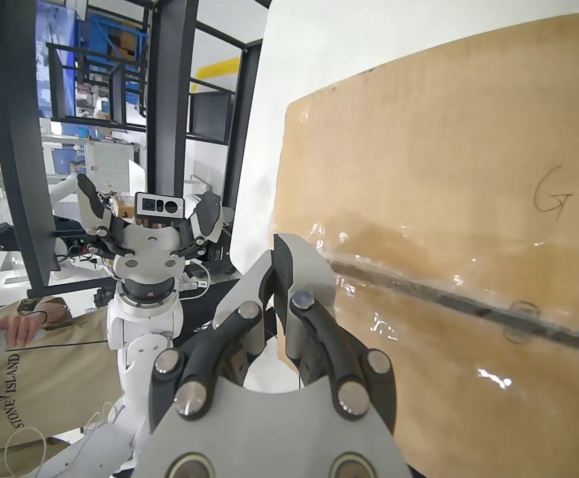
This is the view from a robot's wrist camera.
Next: depth of the spot at column 183, row 237 minus depth of the spot at column 352, row 134. I need it in cm. Reply in plain English.
Answer: The depth gap between the spot at column 352, row 134 and the farther spot at column 183, row 237 is 12.1 cm.
need distance the spot at column 449, row 261 to the spot at column 35, row 189
I need it in cm. Reply in plain English.
Answer: Going straight from the spot at column 449, row 261 to the spot at column 35, row 189 covers 81.5 cm.
Guess how far the spot at column 449, row 261 is from the lens. I need it in cm. Reply in plain English.
Answer: In camera coordinates, the spot at column 449, row 261 has a depth of 10.3 cm.
Checking: how far is the spot at column 339, row 227 from my camera right now? I need it in cm. Reply in plain English.
Answer: Along the camera's viewing axis, the spot at column 339, row 227 is 15.0 cm out.
the depth at the spot at column 35, row 189? I need it in cm. Reply in plain English.
Answer: The spot at column 35, row 189 has a depth from the camera of 51.3 cm.
Identify the one closer to the camera: the spot at column 172, row 133 or the spot at column 424, row 417. Reply in plain English.
Answer: Of the spot at column 172, row 133 and the spot at column 424, row 417, the one in front from the camera's view is the spot at column 424, row 417.
